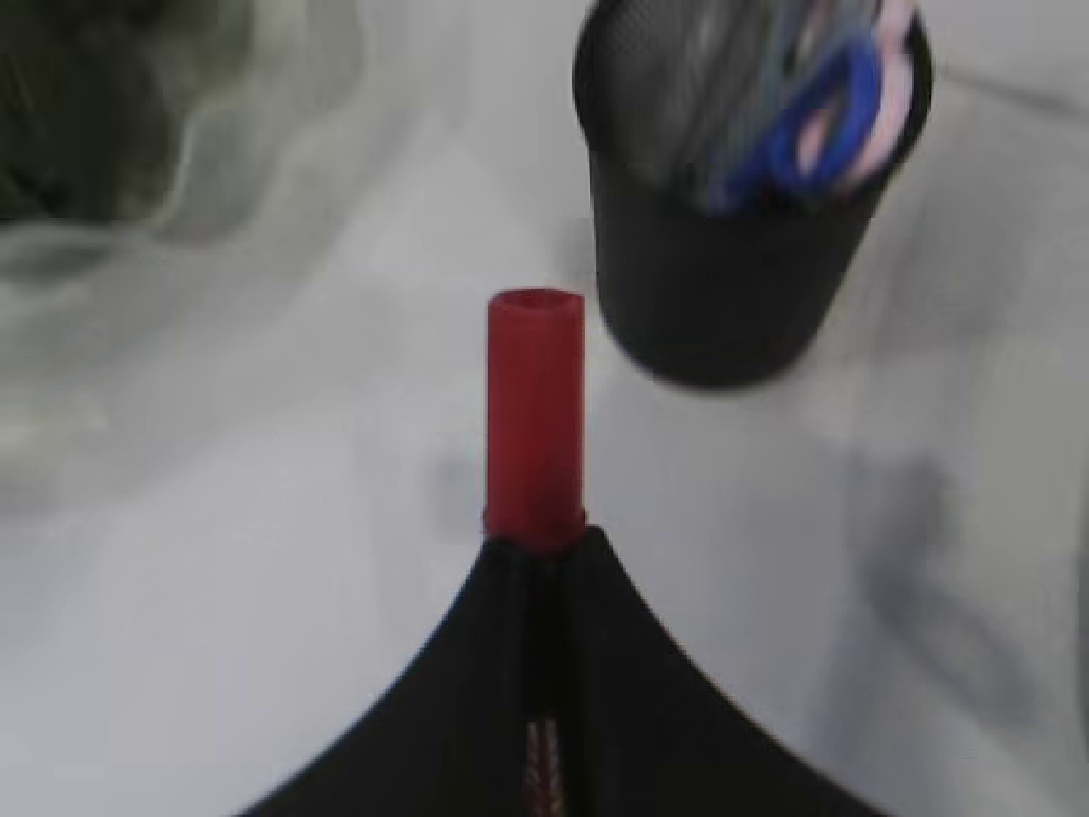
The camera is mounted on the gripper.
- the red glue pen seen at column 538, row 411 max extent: 3.3 cm
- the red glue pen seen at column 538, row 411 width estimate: 1.2 cm
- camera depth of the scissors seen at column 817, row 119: 19.8 cm
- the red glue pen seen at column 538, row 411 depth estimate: 9.8 cm
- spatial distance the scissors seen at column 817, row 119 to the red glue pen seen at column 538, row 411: 13.5 cm
